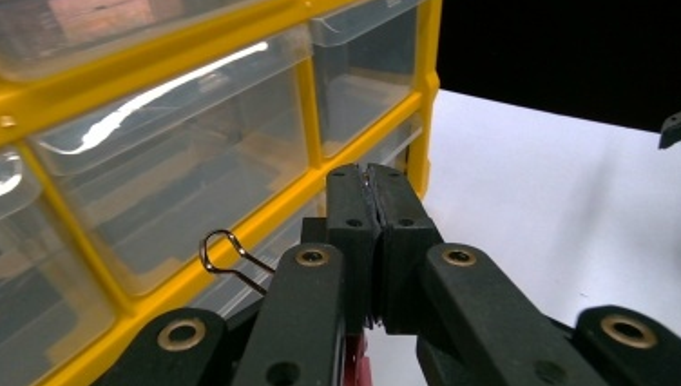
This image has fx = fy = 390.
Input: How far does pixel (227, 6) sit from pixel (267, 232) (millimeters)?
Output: Roughly 108mm
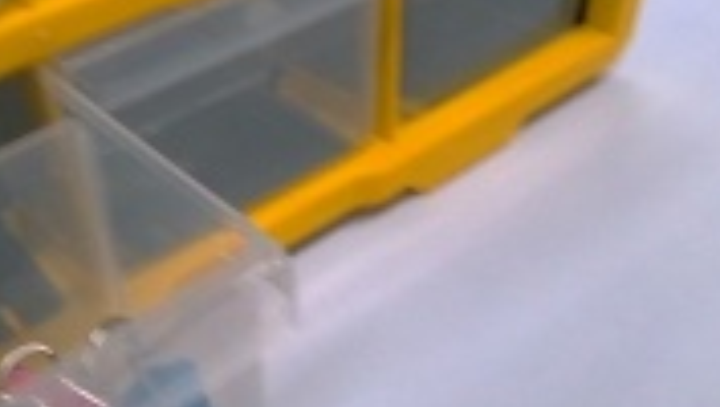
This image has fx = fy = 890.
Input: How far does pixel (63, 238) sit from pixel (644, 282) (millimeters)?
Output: Roughly 192mm
